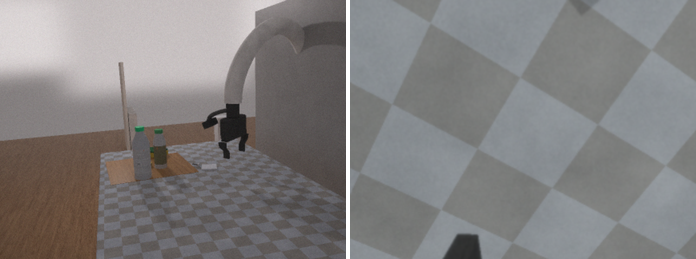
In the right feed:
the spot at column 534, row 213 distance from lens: 7.1 inches
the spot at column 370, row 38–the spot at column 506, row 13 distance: 2.0 inches
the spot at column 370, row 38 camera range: 6.2 inches
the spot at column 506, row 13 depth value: 5.8 inches
